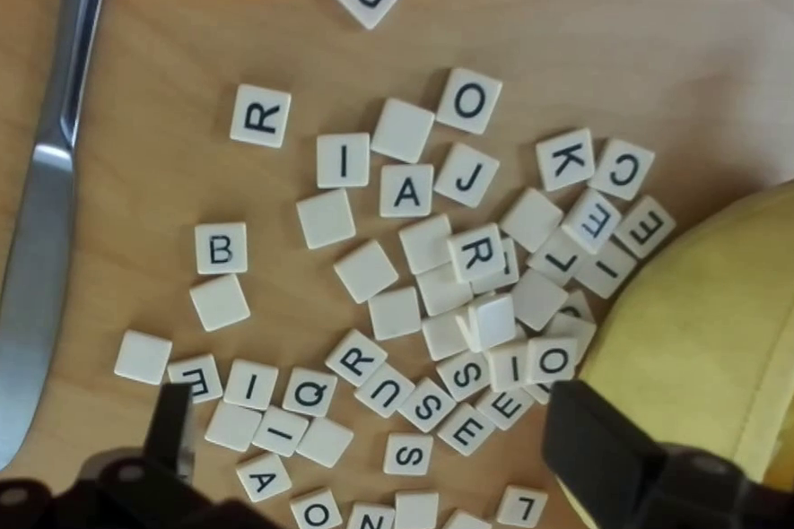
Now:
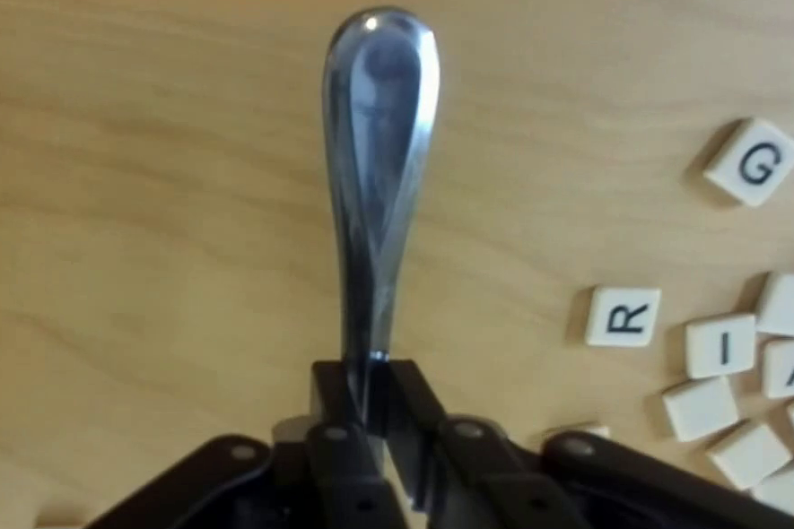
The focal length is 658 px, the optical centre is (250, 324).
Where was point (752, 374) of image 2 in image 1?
[369, 192]
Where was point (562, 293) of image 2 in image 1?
[213, 86]
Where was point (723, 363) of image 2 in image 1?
[342, 175]
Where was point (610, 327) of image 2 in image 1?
[247, 123]
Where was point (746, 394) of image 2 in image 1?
[368, 212]
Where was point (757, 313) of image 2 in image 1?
[372, 133]
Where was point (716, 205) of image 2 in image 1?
[341, 23]
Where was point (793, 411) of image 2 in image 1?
[401, 233]
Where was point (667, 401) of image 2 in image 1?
[299, 211]
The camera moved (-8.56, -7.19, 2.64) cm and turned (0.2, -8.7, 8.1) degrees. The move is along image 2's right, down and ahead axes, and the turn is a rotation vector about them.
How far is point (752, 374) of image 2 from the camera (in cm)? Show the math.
Match in image 1: (369, 192)
Lens distortion: small
Corrected for the turn = (369, 192) rotated by (-0.2, 8.7, -8.1) degrees = (455, 166)
Parallax in x = 455 - 752 = -297 px
Pixels from centre = 455 - 250 = 205 px
Depth = (focal length * move right - pixels from centre * move ahead) / parallax = (658 * (-8.56) - 205 * 2.64) / (-297) = (-5632.48 - 541.2) / (-297) = -6173.68 / (-297) = 20.8 cm
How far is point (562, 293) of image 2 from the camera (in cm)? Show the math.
Match in image 1: (213, 86)
Lens distortion: small
Corrected for the turn = (213, 86) rotated by (-0.2, 8.7, -8.1) degrees = (280, 89)
Parallax in x = 280 - 562 = -282 px
Pixels from centre = 280 - 250 = 30 px
Depth = (focal length * move right - pixels from centre * move ahead) / parallax = (658 * (-8.56) - 30 * 2.64) / (-282) = (-5632.48 - 79.2) / (-282) = -5711.68 / (-282) = 20.3 cm
